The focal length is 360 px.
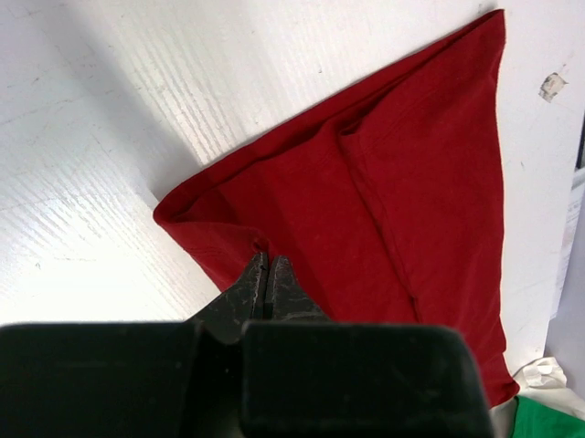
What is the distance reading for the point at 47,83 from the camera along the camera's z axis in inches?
6.00

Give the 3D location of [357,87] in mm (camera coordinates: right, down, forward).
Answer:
(44, -83, 219)

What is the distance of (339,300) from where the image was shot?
30.2 cm

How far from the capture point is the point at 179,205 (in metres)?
0.20

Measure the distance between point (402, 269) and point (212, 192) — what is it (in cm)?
19.0

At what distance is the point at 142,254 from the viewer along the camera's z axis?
0.679ft

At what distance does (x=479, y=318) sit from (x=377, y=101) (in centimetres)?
32.7

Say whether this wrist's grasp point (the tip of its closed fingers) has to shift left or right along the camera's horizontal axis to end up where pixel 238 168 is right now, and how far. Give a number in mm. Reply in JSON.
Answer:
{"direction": "left", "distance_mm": 22}

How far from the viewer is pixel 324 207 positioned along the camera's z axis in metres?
0.25

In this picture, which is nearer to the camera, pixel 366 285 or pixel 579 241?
pixel 366 285

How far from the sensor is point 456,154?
0.28m

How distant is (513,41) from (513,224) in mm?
196

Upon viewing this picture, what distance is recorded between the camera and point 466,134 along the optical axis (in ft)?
0.90

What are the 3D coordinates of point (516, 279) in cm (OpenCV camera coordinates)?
(29.1, 7.2, 44.8)

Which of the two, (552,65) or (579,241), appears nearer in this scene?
(552,65)

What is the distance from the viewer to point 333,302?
29.9cm

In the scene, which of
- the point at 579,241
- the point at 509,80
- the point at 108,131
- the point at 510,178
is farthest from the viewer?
the point at 579,241

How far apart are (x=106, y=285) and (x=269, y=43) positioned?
0.16 meters

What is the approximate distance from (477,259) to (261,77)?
11.37 inches

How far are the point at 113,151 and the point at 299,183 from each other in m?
0.11

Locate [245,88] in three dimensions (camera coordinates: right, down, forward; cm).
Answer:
(-2.1, -7.1, 19.0)

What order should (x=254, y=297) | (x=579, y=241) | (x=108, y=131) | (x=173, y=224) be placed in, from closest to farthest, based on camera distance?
(x=254, y=297) < (x=108, y=131) < (x=173, y=224) < (x=579, y=241)

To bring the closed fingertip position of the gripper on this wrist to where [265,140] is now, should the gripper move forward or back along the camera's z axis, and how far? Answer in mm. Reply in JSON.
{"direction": "forward", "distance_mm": 59}

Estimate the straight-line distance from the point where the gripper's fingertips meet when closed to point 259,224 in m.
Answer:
0.08

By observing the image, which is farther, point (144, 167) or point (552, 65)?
point (552, 65)

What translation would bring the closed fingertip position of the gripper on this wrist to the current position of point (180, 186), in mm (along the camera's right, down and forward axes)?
(-53, -36, 48)

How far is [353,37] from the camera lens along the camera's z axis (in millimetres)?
204
